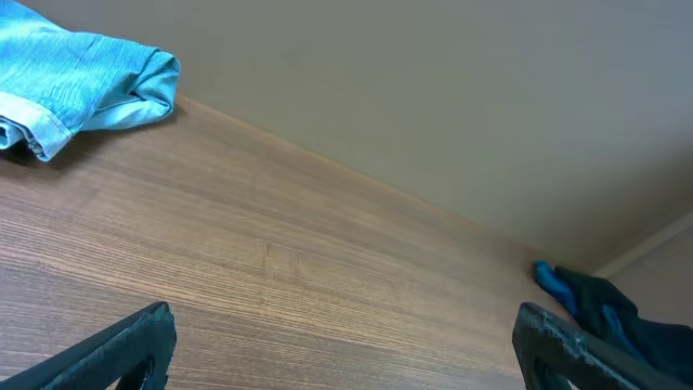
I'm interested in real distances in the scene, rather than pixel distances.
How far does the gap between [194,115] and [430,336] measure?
1.426 feet

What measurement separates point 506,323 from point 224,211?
1.410 feet

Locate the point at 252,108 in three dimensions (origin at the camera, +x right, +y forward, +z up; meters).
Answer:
(-0.154, 0.570, 0.142)

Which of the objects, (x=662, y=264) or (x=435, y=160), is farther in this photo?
(x=662, y=264)

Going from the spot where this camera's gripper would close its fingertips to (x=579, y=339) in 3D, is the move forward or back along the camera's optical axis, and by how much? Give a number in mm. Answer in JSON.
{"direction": "back", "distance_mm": 24}

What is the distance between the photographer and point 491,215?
0.789 meters

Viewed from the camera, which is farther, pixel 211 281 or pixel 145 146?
pixel 145 146

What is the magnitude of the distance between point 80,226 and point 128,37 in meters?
0.337

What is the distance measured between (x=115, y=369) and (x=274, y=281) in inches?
10.85

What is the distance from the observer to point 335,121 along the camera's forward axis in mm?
602

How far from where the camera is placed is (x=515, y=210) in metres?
0.789

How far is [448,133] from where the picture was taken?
0.645 metres

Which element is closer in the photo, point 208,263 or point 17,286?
point 17,286

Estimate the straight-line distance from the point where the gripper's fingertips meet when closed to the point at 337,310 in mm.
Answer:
273

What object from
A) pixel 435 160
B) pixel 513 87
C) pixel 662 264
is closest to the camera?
pixel 513 87

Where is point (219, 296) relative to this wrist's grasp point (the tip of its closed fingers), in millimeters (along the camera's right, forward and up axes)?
(-107, 200, -51)

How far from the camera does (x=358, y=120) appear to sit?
0.608m

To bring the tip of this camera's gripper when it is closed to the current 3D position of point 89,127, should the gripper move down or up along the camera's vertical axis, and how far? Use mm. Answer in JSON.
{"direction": "up", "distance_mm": 102}

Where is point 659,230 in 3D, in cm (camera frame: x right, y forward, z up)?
(77.2, 85.8, -8.4)

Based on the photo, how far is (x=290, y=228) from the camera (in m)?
0.421

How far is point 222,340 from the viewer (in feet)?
0.874

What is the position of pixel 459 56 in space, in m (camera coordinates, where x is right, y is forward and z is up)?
(0.179, 0.559, 0.222)

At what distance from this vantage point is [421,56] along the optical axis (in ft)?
1.812

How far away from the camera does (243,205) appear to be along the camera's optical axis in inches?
16.01

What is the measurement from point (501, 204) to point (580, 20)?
0.372 metres

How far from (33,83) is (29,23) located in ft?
0.500

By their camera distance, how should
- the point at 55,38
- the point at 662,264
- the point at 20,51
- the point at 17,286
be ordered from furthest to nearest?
the point at 662,264
the point at 55,38
the point at 20,51
the point at 17,286
